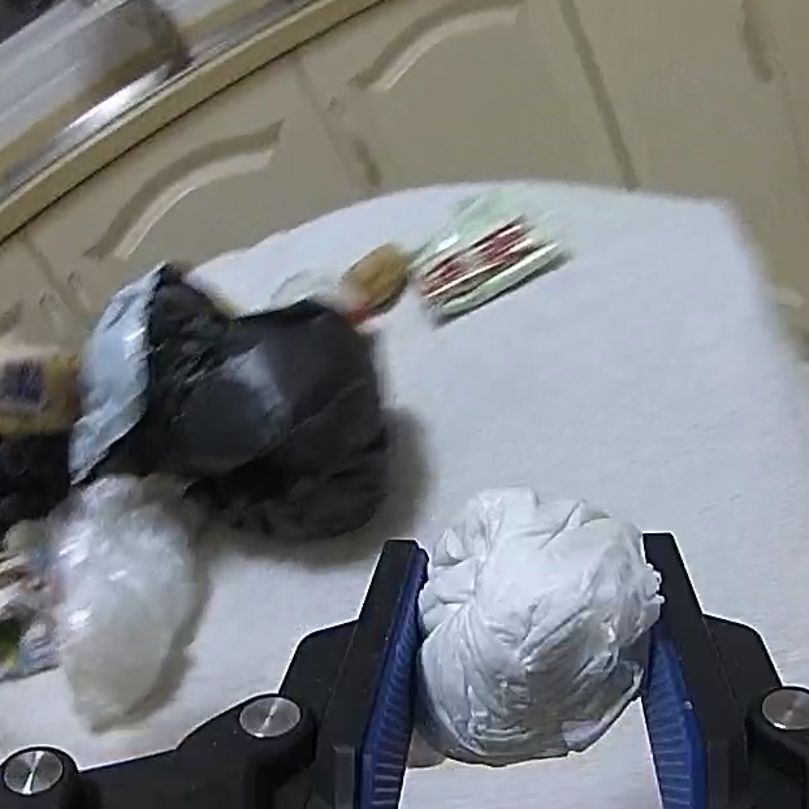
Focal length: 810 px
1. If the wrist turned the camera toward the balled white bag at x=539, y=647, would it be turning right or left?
right
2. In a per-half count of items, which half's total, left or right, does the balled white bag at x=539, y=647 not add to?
left
